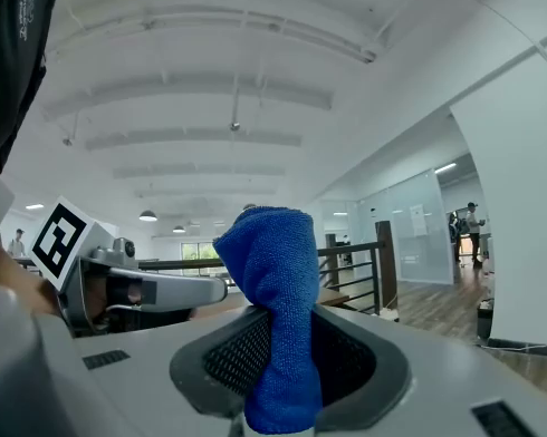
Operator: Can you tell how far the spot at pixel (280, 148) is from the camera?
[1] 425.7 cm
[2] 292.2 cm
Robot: 1
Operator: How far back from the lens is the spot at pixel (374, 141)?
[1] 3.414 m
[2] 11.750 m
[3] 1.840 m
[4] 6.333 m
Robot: 3
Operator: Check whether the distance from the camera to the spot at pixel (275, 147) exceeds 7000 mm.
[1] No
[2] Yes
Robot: 1
